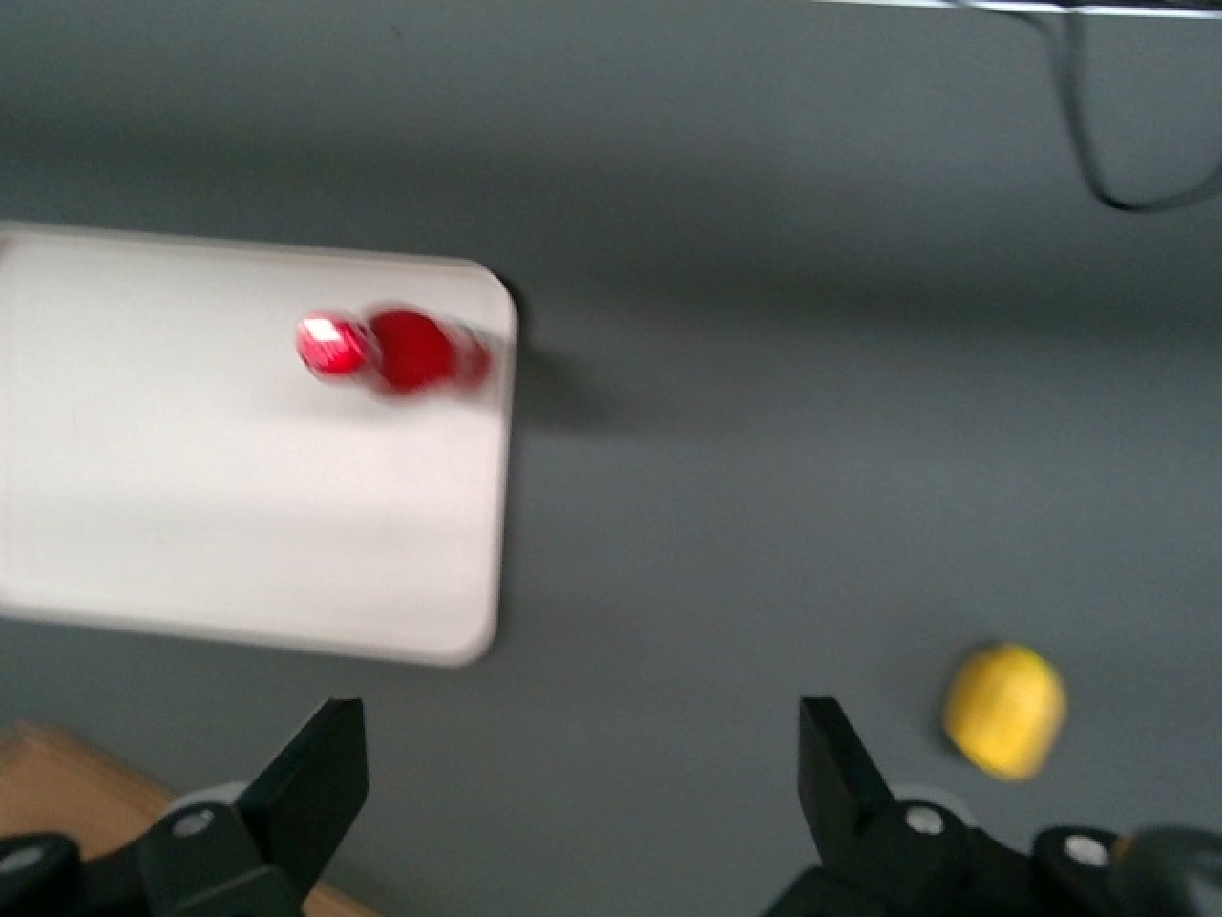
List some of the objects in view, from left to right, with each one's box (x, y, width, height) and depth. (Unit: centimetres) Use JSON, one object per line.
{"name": "white tray", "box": [0, 225, 516, 440], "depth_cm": 49.7}
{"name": "yellow object", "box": [943, 644, 124, 137], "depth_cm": 45.7}

